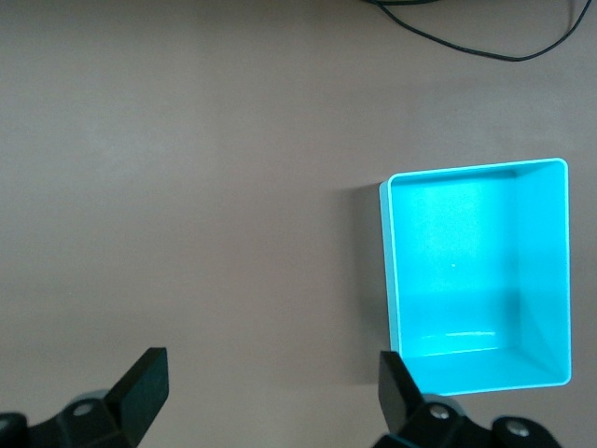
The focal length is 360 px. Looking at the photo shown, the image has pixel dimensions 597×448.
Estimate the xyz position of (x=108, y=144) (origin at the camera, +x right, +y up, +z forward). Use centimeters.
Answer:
(-30.7, 13.0, 57.2)

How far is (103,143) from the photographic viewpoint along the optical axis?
572 millimetres

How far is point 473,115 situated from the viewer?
22.25 inches

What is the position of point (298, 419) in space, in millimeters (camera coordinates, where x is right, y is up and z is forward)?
(-5, -336, 622)

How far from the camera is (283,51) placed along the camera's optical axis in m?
0.56

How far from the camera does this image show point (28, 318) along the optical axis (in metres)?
0.60

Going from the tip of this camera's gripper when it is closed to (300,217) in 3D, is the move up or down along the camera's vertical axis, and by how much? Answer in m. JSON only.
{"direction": "up", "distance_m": 0.073}

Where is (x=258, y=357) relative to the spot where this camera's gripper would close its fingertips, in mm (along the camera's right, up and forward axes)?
(-60, -163, 446)

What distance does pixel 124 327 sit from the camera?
1.985ft

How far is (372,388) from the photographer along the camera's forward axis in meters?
0.61

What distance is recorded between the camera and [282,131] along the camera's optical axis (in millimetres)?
569

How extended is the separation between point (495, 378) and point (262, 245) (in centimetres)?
40.6

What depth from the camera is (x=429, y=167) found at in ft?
1.89

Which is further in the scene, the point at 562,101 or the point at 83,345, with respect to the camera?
the point at 83,345

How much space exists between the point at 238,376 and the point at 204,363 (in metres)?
0.06

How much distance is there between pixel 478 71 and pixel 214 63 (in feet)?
1.35

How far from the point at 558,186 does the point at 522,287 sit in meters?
0.18

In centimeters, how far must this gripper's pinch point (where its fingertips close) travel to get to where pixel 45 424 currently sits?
8.7

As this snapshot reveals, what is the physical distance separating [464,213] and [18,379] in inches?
31.56

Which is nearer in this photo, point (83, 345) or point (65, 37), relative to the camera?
point (65, 37)

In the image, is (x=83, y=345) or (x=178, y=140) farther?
(x=83, y=345)

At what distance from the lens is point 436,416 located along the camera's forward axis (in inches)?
3.99

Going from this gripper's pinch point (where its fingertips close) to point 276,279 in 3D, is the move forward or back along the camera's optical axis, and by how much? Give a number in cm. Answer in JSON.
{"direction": "forward", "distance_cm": 43.1}

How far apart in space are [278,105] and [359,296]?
1.094ft

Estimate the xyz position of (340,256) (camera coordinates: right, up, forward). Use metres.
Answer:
(0.064, -0.050, 0.591)
